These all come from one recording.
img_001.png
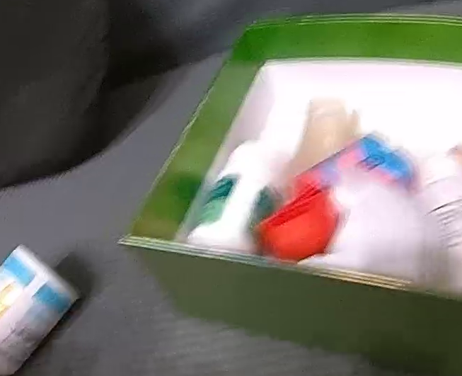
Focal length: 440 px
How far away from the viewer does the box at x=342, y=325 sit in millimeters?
About 172 mm

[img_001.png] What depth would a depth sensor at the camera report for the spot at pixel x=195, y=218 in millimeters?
About 237 mm

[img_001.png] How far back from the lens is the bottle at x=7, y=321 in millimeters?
About 216 mm

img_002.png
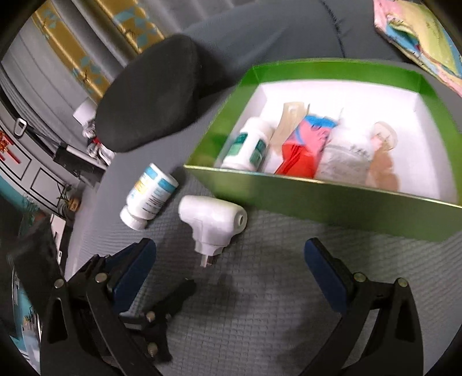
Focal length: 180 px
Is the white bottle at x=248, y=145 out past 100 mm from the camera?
Yes

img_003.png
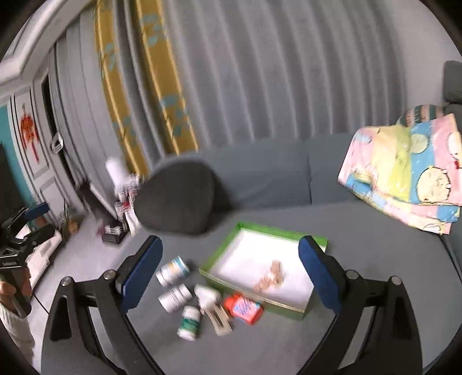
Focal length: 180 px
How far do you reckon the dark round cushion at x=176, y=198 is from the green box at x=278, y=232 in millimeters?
About 388 mm

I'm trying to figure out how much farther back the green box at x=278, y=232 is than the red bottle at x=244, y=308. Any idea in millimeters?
About 144 mm

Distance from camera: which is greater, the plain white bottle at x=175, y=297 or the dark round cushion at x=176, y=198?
The dark round cushion

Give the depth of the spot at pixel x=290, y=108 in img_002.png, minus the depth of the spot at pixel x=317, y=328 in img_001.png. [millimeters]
31 mm

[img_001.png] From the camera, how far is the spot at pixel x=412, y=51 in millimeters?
About 265 mm

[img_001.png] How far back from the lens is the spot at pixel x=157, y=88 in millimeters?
About 442 mm

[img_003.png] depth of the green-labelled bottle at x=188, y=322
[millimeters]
About 307 mm

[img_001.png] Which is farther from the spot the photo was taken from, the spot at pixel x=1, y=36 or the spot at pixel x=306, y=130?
The spot at pixel x=1, y=36

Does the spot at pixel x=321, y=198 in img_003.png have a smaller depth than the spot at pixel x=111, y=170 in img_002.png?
No

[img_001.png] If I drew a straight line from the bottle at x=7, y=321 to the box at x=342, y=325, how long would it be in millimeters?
About 182 mm

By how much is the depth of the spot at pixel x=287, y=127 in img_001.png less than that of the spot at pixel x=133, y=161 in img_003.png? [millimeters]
953 mm

